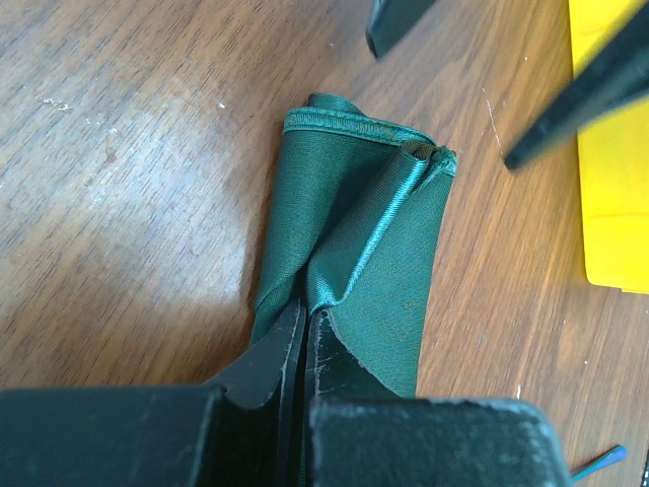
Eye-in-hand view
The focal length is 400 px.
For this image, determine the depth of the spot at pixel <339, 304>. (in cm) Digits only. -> 15.0
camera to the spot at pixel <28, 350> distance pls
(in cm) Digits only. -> 10.9
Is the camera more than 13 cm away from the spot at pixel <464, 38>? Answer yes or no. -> yes
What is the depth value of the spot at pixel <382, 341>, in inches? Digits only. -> 6.4
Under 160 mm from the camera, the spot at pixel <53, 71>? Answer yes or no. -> yes
